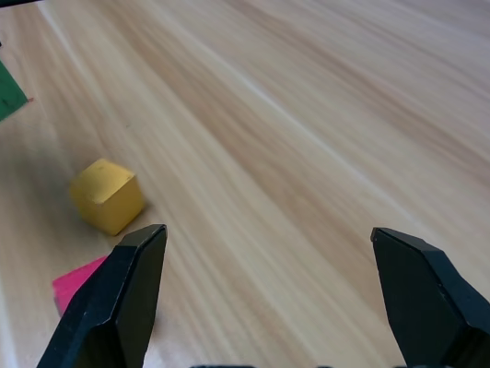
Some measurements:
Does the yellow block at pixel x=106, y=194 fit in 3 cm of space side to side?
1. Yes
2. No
2
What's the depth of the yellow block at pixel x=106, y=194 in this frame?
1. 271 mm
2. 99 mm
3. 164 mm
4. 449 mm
1
